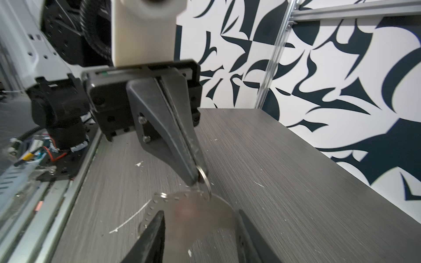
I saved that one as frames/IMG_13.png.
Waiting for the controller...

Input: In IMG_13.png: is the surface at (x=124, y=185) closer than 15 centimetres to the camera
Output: no
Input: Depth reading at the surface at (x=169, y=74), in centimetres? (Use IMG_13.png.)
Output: 12 centimetres
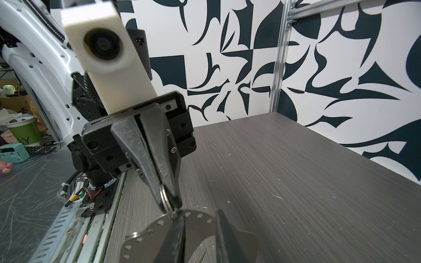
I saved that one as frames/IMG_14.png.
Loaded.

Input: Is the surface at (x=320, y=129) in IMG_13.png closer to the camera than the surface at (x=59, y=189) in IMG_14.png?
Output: no
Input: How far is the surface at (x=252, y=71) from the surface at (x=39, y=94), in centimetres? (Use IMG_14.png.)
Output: 75 centimetres
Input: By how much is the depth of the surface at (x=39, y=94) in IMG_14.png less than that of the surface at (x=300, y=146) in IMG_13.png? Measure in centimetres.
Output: 23 centimetres
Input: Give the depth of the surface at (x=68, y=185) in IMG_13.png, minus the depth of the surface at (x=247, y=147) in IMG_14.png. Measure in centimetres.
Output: -24 centimetres
